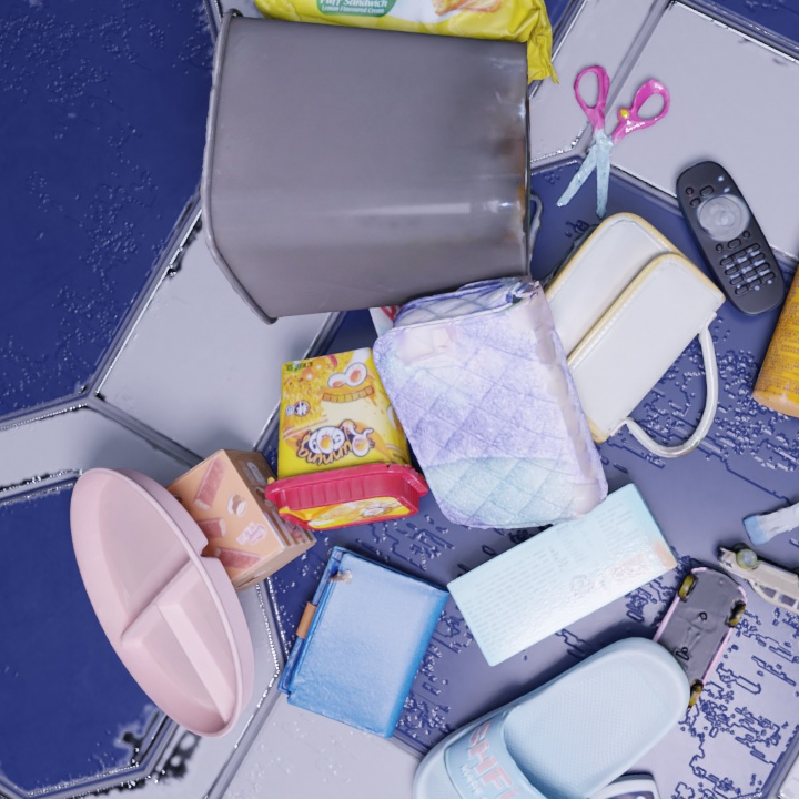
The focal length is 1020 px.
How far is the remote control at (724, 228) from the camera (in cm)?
84.0
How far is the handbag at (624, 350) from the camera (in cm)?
82.1
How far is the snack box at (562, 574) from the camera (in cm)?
81.9
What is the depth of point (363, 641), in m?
0.818
